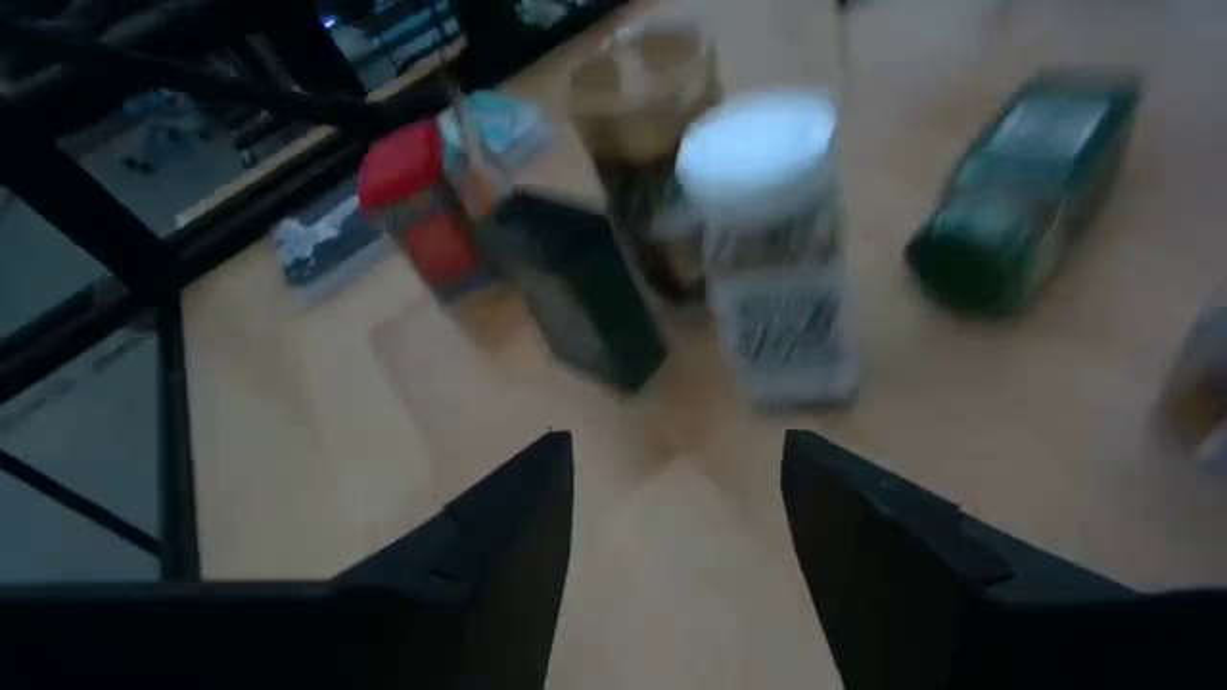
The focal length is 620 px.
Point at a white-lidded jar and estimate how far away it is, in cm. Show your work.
Location: (756, 165)
Edges: (704, 255), (841, 242)
Span in the image = √((841 − 704)² + (255 − 242)²) = 138 px
True span ≈ 4.1 cm
Distance from the camera = focal length × true span ÷ span in the image = 620 × 4.1 ÷ 138 = 18.4 cm
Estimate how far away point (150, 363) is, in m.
0.524
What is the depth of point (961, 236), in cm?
21.8
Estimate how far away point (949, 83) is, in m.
0.348
